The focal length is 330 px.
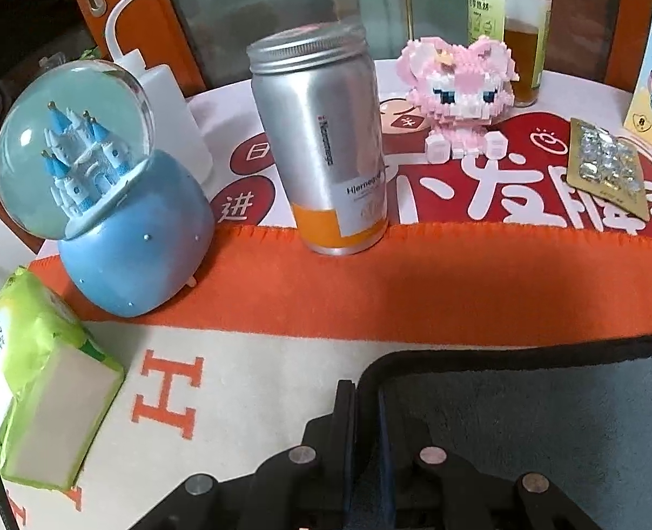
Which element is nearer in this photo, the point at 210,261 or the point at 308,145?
the point at 308,145

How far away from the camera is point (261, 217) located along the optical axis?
21.6cm

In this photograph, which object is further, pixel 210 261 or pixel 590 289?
pixel 210 261

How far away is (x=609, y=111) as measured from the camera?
241mm

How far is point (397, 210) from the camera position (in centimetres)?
19.5

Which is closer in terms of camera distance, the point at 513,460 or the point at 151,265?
the point at 513,460

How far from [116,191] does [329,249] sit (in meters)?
0.118

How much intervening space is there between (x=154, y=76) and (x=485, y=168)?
23.9cm

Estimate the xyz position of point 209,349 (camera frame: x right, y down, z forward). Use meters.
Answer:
(-0.062, 0.043, 0.164)

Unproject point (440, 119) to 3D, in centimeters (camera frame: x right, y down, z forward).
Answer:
(7.3, -9.9, 19.7)

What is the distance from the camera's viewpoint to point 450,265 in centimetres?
16.3

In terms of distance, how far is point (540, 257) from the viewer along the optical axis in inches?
6.08

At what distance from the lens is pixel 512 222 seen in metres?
0.173

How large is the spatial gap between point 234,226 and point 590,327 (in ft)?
0.716

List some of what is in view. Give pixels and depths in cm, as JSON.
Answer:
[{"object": "silver can", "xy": [323, 141], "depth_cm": 13.1}, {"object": "grey towel", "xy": [604, 455], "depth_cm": 8.3}, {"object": "blue snow globe", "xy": [107, 201], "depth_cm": 14.0}]

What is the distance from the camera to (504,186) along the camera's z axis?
19.1 centimetres

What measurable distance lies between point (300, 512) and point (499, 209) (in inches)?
7.41

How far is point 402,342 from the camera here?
0.145 metres
